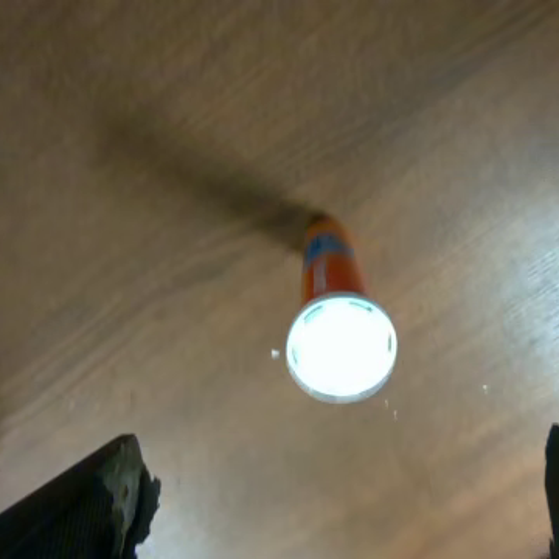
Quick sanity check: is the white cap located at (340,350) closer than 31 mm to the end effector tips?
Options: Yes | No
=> No
